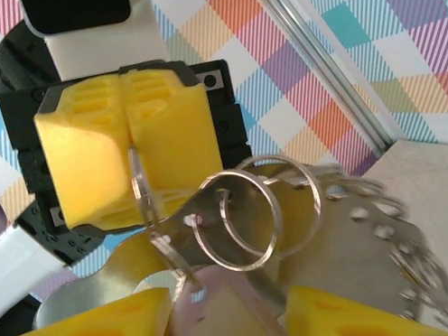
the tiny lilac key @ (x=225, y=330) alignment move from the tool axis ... 0.1 centimetres to the left, then 0.5 centimetres down
